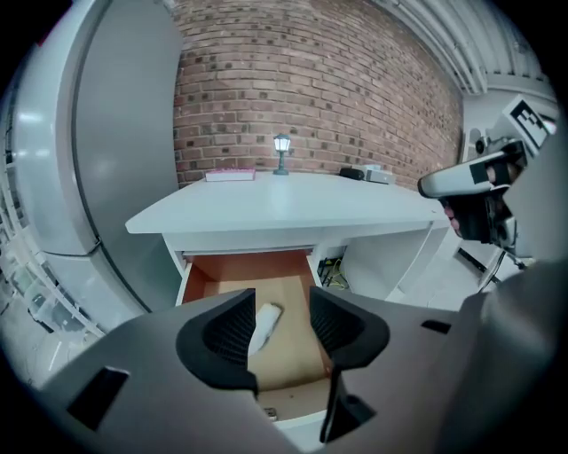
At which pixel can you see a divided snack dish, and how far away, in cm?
I don't see any divided snack dish in this image.
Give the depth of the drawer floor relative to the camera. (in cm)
Its depth is about 33.0 cm.
